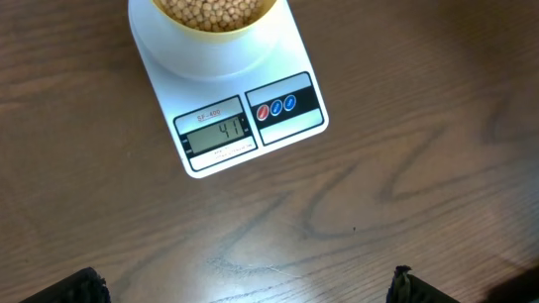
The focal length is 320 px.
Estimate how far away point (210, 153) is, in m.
0.31
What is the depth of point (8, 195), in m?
0.30
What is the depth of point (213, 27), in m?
0.28
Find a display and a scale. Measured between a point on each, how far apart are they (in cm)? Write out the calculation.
Display: at (218, 134), depth: about 31.0 cm
Scale: at (235, 85), depth: about 30.8 cm
Gap across the image: about 4.9 cm
Depth gap = 31.0 - 30.8 = 0.2 cm
Total distance = sqrt(gap across the image^2 + depth gap^2) = sqrt(4.9^2 + 0.2^2) = 4.9 cm
